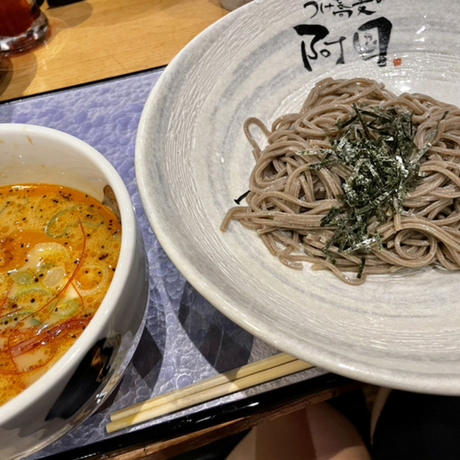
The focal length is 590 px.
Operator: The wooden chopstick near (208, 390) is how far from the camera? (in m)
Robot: 0.379
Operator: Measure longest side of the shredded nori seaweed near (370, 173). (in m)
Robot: 0.125
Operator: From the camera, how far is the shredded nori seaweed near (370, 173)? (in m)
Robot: 0.421
